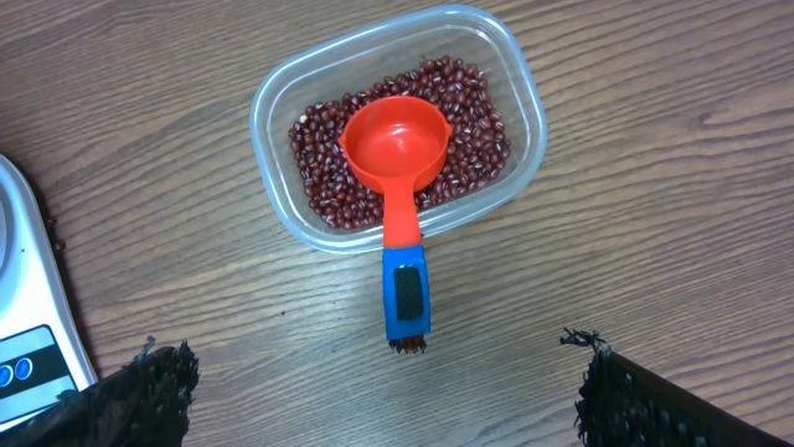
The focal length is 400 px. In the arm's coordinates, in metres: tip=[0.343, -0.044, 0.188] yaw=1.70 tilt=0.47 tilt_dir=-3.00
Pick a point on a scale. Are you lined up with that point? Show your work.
Scale: at (30, 342)
Spot straight below the gripper: (394, 301)
Offset right in the picture ≈ -0.250 m
Offset up in the picture ≈ -0.043 m
Picture right, in the arm's axes = (cos(yaw), sin(yaw)) = (cos(1.70), sin(1.70)) = (-0.129, 0.992)
Picture up, in the arm's axes = (-sin(yaw), cos(yaw)) = (-0.992, -0.129)
Move = offset right × picture right + offset up × picture up = -0.250 × (-0.129, 0.992) + (-0.043) × (-0.992, -0.129) = (0.075, -0.242) m
New position = tip + move = (0.343, -0.044) + (0.075, -0.242) = (0.418, -0.286) m
Distance to move = √(0.075² + (-0.242)²) = 0.253 m
Lined up (within 0.02 m)? 0.253 ≥ 0.02, so no
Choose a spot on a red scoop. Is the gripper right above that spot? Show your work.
Red scoop: at (397, 142)
Spot straight below the gripper: (394, 301)
Offset right in the picture ≈ 0.001 m
Offset up in the picture ≈ 0.094 m
Picture right, in the arm's axes = (cos(yaw), sin(yaw)) = (cos(1.70), sin(1.70)) = (-0.129, 0.992)
Picture up, in the arm's axes = (-sin(yaw), cos(yaw)) = (-0.992, -0.129)
Move = offset right × picture right + offset up × picture up = 0.001 × (-0.129, 0.992) + 0.094 × (-0.992, -0.129) = (-0.093, -0.011) m
New position = tip + move = (0.343, -0.044) + (-0.093, -0.011) = (0.250, -0.055) m
Distance to move = √((-0.093)² + (-0.011)²) = 0.094 m
Lined up (within 0.02 m)? 0.094 ≥ 0.02, so no
